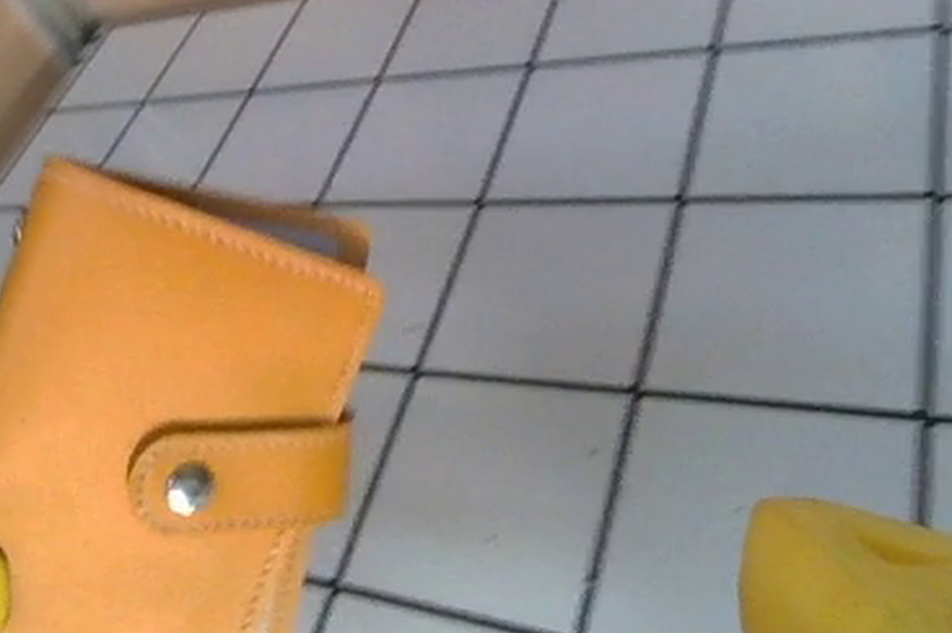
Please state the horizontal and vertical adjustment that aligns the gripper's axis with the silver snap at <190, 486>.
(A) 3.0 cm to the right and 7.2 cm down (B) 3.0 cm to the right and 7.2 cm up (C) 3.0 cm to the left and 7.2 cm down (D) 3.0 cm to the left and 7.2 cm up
C
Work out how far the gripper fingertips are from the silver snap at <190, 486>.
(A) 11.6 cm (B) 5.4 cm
A
